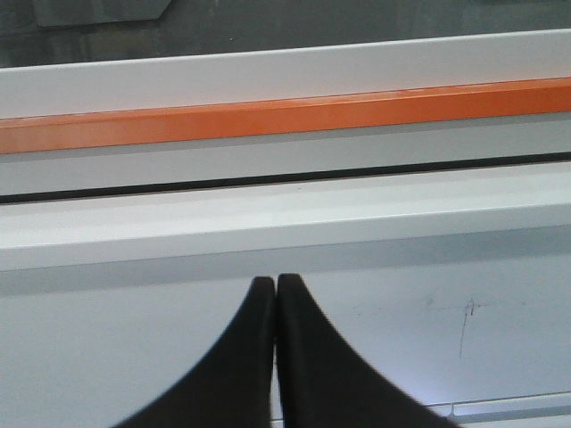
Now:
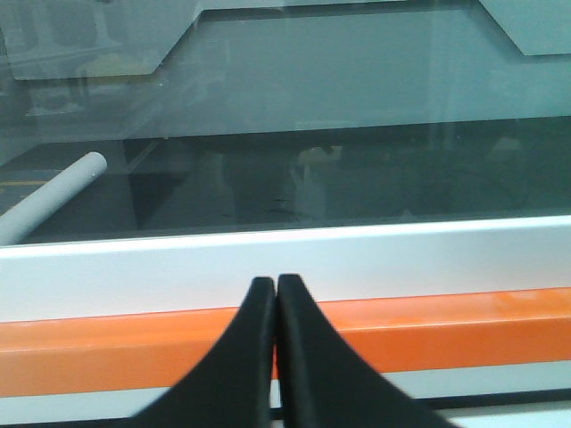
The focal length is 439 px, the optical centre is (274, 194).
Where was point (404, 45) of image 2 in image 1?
out of view
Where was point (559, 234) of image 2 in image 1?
[450, 42]
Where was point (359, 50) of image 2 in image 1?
out of view
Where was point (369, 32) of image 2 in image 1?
out of view
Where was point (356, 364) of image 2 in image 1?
on the gripper
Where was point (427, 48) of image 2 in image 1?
out of view
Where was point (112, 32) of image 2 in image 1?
out of view
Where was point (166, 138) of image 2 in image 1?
hidden
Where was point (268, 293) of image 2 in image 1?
on the gripper
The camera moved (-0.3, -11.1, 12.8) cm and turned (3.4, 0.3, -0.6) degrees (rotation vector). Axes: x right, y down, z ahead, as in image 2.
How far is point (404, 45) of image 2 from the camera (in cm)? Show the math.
Match in image 1: out of view, so can't triangulate
Estimated depth ≈ 86.4 cm
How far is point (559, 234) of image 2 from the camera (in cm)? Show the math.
Match in image 1: (450, 42)
Lens distortion: small
Without the rotation = (450, 42) rotated by (-3.4, -0.3, 0.6) degrees = (446, 73)
Parallax in y = 73 − 234 = -161 px
Pixels from centre = 73 − 194 = -121 px
Depth = (focal length × move down − pixels from centre × move ahead) / parallax = (439 × (-11.1) − (-121) × 12.8) / (-161) = (-4872.9 − (-1548.8)) / (-161) = -3324.1 / (-161) = 20.6 cm
